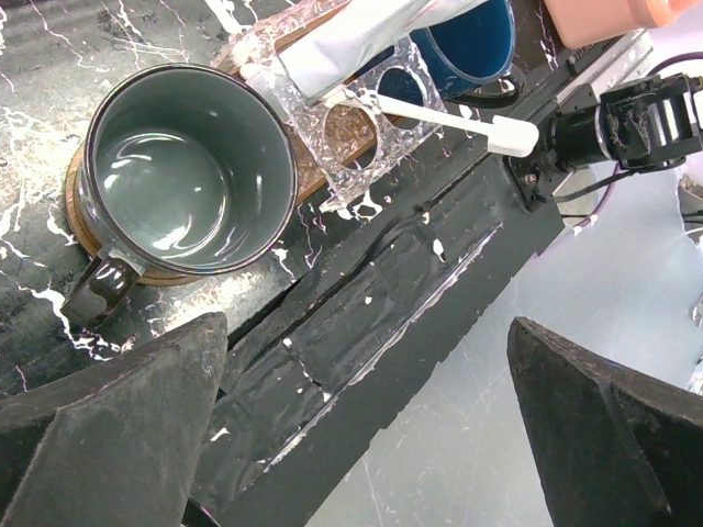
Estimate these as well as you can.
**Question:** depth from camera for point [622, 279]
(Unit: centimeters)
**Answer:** 61.2 cm.

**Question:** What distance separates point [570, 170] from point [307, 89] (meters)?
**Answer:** 0.402 m.

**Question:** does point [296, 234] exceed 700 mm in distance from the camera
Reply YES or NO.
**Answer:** NO.

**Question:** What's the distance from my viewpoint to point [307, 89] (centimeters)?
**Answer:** 23.5 cm.

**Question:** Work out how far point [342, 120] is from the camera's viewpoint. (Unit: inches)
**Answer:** 10.1 in.

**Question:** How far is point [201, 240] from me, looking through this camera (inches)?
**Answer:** 11.1 in.

